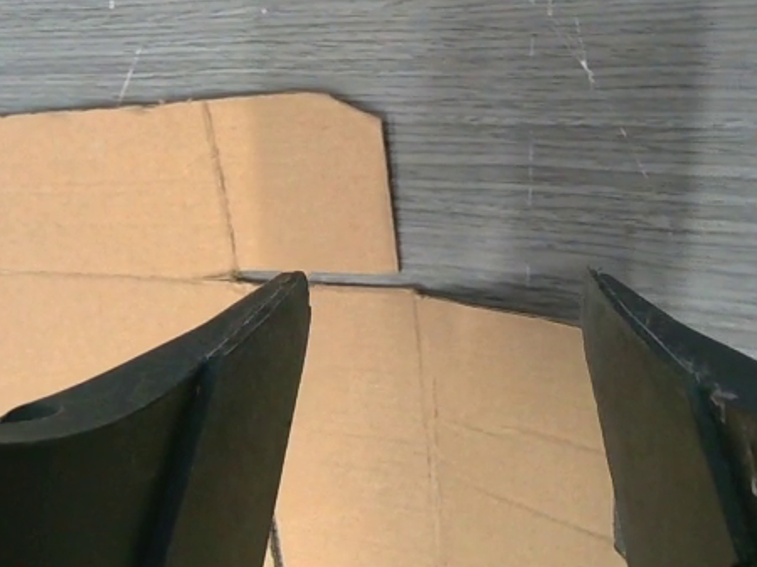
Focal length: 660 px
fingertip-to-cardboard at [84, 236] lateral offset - 0.129 m left.
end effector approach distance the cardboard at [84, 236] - 0.060 m.
